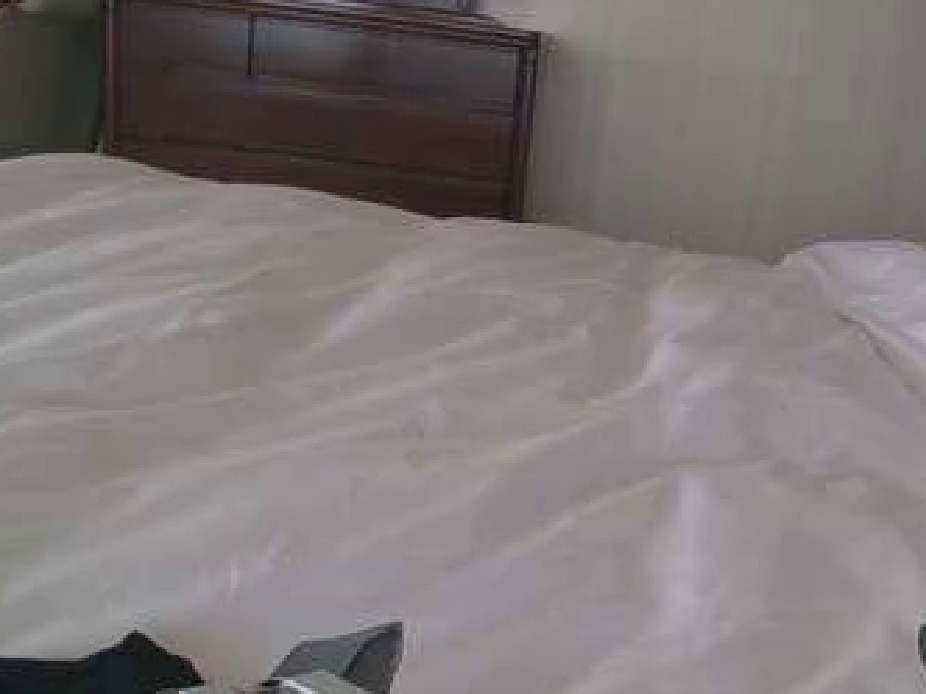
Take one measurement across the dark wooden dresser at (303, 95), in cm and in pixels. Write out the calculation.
Physical span ≈ 112.9 cm
Opposite edges: (107, 71), (530, 124)
Span in the image = √((530 − 107)² + (124 − 71)²) = 426 px
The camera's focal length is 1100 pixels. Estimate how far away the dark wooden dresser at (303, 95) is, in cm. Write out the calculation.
Distance from the camera = focal length × physical span ÷ span in the image = 1100 × 112.9 ÷ 426 = 291.5 cm
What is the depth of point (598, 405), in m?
0.794
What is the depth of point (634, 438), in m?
0.737
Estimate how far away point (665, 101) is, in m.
3.383
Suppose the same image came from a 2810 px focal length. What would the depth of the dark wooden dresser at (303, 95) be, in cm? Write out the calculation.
Distance from the camera = focal length × physical span ÷ span in the image = 2810 × 112.9 ÷ 426 = 744.7 cm
